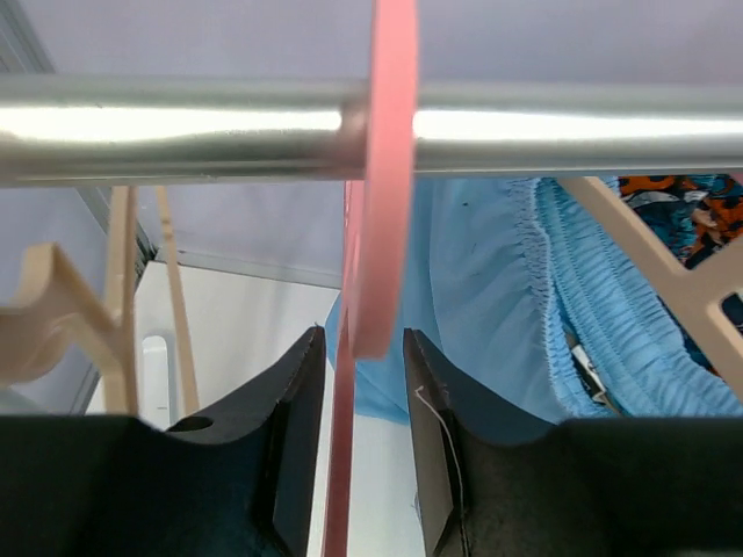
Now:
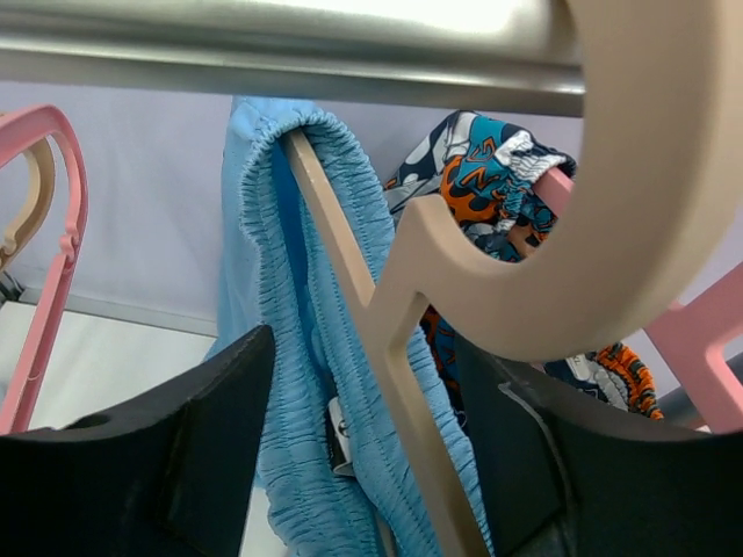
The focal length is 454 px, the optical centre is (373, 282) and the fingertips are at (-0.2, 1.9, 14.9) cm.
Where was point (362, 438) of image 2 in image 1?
[617, 373]
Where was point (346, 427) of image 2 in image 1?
[595, 366]
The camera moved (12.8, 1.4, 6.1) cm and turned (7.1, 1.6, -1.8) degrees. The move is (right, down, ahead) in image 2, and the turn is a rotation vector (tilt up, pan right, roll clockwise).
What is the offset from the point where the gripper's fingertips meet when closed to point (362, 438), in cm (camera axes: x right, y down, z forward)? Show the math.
In image 1: (617, 373)
Lens distortion: small
Corrected for the turn = (617, 373) rotated by (-7.1, -1.6, 1.8) degrees = (605, 439)
Disparity in x = 605 - 362 = 243 px
Pixels from centre = 605 - 373 = 232 px
Depth = (focal length * move right - pixels from centre * move ahead) / disparity = (454 * 12.8 - 232 * 6.1) / 243 = (5811.2 - 1415.2) / 243 = 4396 / 243 = 18.1 cm
Right of the camera = (x - centre x) * depth / focal length = (362 - 373) * 18.1 / 454 = -0.4 cm
Down from the camera = (y - centre y) * depth / focal length = (438 - 282) * 18.1 / 454 = 6.2 cm
Offset = (right, down, depth) - fingertips = (-0.4, 6.2, 18.1) - (-0.2, 1.9, 14.9) = (-0.2, 4.3, 3.2) cm
Between the fingers? no
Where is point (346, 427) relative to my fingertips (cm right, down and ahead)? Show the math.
In image 1: (595, 366)
Lens distortion: small
Corrected for the turn = (595, 366) rotated by (-7.1, -1.6, 1.8) degrees = (583, 431)
Disparity in x = 583 - 346 = 237 px
Pixels from centre = 583 - 373 = 210 px
Depth = (focal length * move right - pixels from centre * move ahead) / disparity = (454 * 12.8 - 210 * 6.1) / 237 = (5811.2 - 1281) / 237 = 4530.2 / 237 = 19.1 cm
Right of the camera = (x - centre x) * depth / focal length = (346 - 373) * 19.1 / 454 = -1.1 cm
Down from the camera = (y - centre y) * depth / focal length = (427 - 282) * 19.1 / 454 = 6.1 cm
Offset = (right, down, depth) - fingertips = (-1.1, 6.1, 19.1) - (-0.2, 1.9, 14.9) = (-0.9, 4.2, 4.2) cm
Between the fingers? no
